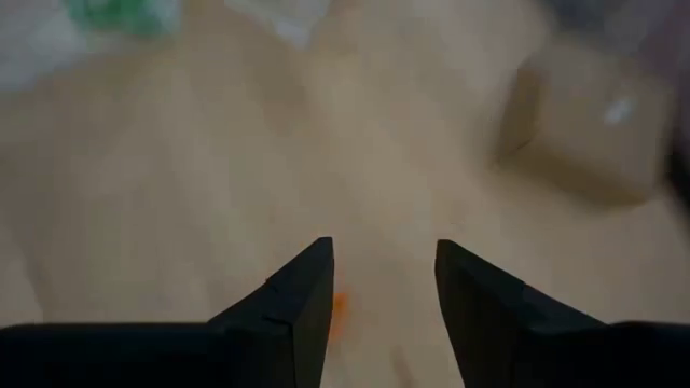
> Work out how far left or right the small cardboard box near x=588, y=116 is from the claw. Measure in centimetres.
It's 17.0 cm right.
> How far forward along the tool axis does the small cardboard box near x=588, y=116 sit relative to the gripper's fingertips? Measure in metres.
Around 0.172 m to go.
